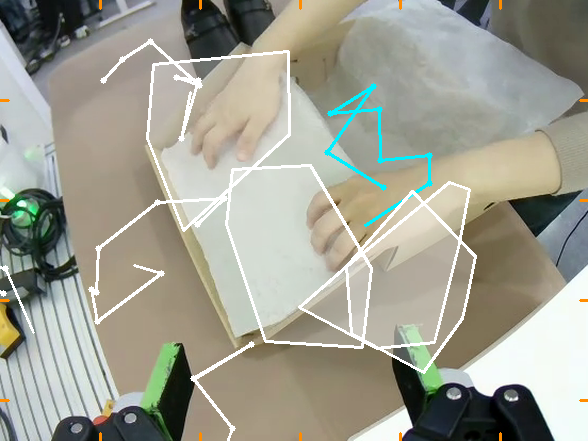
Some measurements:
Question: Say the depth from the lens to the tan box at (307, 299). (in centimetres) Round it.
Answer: That's 40 centimeters.

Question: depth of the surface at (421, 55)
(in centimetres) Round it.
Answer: About 51 centimeters from the camera.

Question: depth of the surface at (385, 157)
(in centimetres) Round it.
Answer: Approximately 55 centimeters.

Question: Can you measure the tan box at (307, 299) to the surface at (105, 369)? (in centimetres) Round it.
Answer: Close to 39 centimeters.

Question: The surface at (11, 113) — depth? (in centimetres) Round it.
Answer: It's about 147 centimeters away.

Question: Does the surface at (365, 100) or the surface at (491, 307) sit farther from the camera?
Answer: That would be the surface at (365, 100).

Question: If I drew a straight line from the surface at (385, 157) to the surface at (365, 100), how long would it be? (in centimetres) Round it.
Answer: Looks like 11 centimeters.

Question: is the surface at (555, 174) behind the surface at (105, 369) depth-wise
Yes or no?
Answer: No.

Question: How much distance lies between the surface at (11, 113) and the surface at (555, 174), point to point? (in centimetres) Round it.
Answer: ~206 centimeters

